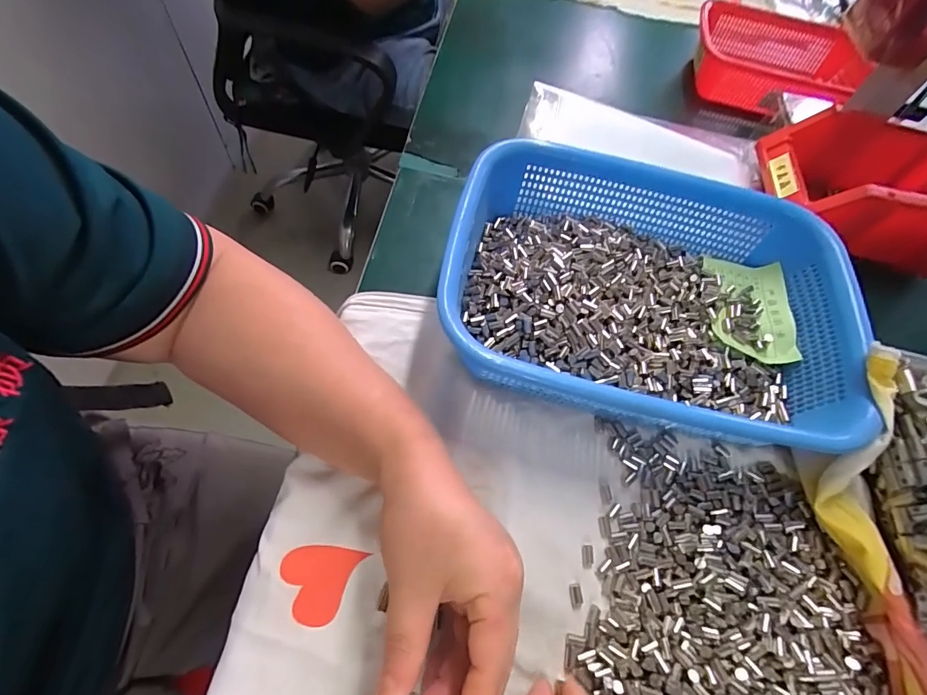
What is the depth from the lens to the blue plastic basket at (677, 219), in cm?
33.0
